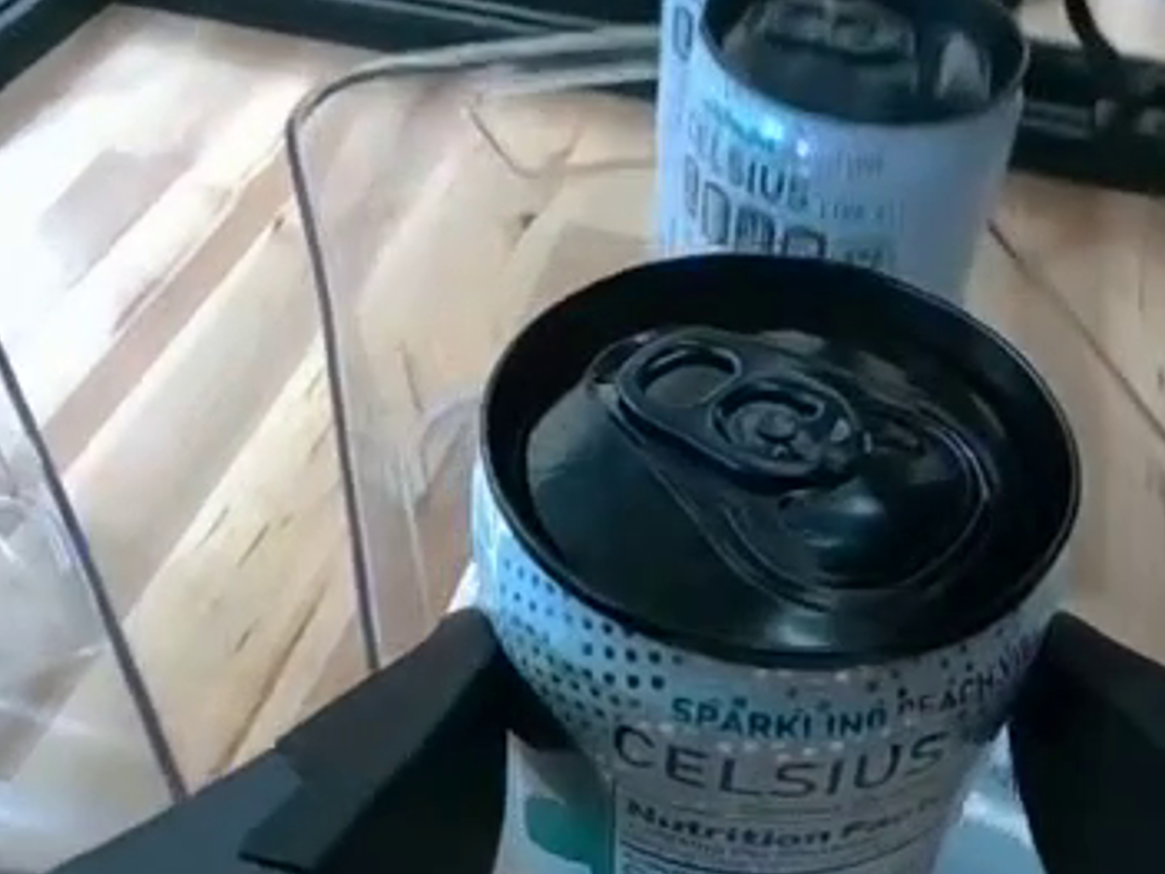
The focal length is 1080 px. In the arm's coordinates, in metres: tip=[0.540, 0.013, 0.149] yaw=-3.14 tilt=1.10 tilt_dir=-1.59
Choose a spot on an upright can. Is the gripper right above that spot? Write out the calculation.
Upright can: at (769, 637)
Spot straight below the gripper: (777, 665)
Error right in the image ≈ -0.004 m
Error up in the image ≈ -0.014 m, ignoring height (the point only appears above the landing spot because of the viewpoint)
Image right, in the arm's axes = (cos(yaw), sin(yaw)) = (cos(-3.14), sin(-3.14)) = (-1.000, -0.002)
Image up, in the arm's axes = (-sin(yaw), cos(yaw)) = (0.002, -1.000)
Move = error right × image right + error up × image up = -0.004 × (-1.000, -0.002) + (-0.014) × (0.002, -1.000) = (0.004, 0.014) m
Goal = tip + move = (0.540, 0.013) + (0.004, 0.014) = (0.544, 0.027) m
Distance to move = √(0.004² + 0.014²) = 0.015 m
Lined up (within 0.02 m)? 0.015 < 0.02, so yes
